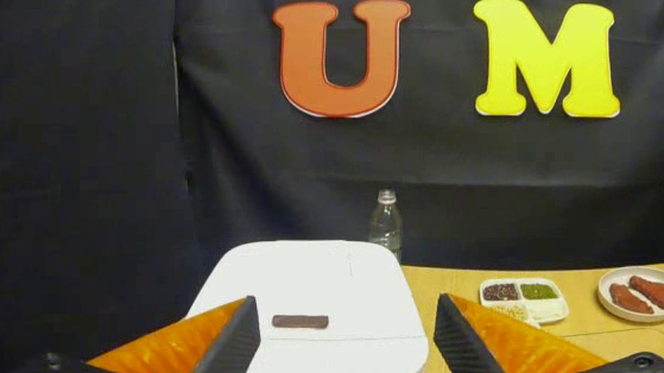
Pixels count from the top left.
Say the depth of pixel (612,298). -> 21.1 in
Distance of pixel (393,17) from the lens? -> 28.8 in
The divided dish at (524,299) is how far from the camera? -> 23.2 in
